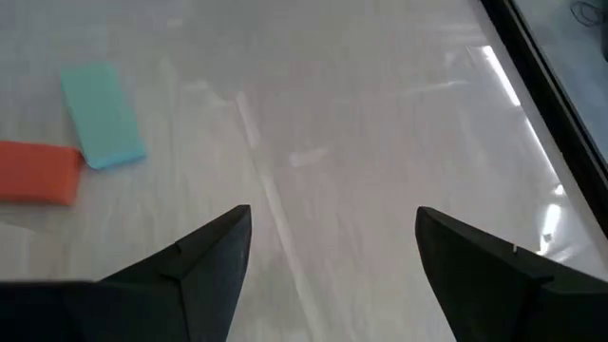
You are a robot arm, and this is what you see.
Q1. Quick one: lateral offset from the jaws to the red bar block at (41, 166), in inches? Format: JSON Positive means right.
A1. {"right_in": -5.9}

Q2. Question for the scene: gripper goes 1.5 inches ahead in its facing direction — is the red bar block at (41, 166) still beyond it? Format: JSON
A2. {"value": true}

